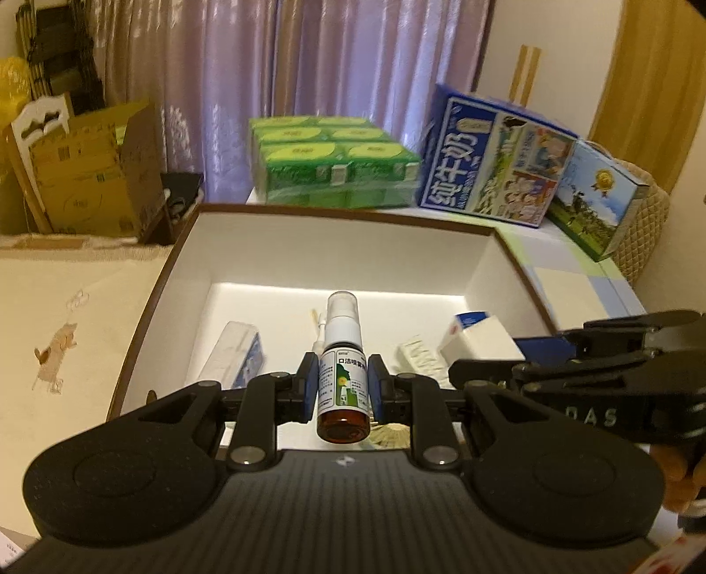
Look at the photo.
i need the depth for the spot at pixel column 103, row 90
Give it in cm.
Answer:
112.7 cm
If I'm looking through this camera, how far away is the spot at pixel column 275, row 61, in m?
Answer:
1.131 m
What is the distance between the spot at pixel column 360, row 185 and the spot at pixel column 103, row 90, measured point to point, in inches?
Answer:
64.0 in
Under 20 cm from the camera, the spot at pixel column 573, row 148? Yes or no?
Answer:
no
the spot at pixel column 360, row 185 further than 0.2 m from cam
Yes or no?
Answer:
yes
